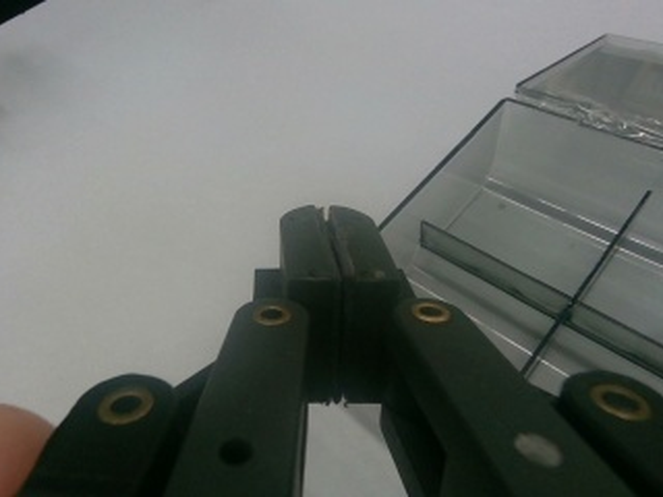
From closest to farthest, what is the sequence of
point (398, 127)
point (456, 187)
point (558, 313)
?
point (558, 313)
point (456, 187)
point (398, 127)

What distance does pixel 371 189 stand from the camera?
23.4 cm

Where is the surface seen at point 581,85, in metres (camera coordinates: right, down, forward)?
(0.123, -0.080, 0.233)

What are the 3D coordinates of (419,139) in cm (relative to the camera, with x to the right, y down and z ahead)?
(4.7, -5.9, 25.1)

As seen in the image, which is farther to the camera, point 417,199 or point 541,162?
point 541,162

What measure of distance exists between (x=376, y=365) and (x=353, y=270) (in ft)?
0.060

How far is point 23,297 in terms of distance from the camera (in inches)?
8.73

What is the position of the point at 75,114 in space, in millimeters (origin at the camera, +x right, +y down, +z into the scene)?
(-190, -99, 317)

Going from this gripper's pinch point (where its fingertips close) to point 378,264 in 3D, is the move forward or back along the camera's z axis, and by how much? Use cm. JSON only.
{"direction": "back", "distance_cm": 2.4}

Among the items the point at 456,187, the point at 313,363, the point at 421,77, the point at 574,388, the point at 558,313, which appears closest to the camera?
the point at 574,388

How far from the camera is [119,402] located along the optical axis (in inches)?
2.27

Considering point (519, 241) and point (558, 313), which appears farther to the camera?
point (519, 241)

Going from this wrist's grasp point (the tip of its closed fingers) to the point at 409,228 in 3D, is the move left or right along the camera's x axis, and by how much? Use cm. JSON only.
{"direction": "right", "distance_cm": 3.2}

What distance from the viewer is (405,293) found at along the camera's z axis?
3.45 inches

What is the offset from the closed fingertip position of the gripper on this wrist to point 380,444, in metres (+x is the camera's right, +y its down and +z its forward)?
(0.019, 0.063, 0.049)

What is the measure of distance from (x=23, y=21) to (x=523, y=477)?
577 mm

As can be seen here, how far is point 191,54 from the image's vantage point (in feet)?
1.133

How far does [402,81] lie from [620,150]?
14.0cm

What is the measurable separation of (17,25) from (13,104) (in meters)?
0.163

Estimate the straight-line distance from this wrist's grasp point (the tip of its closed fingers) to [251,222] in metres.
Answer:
0.127

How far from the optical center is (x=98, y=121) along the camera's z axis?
30.7 cm

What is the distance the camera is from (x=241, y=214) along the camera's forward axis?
236 mm

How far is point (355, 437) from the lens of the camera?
0.163 m

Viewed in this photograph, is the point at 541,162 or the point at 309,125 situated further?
the point at 309,125

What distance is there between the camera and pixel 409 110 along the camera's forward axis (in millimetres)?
267

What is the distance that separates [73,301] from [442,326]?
20.6 cm

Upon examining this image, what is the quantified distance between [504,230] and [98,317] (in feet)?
0.635
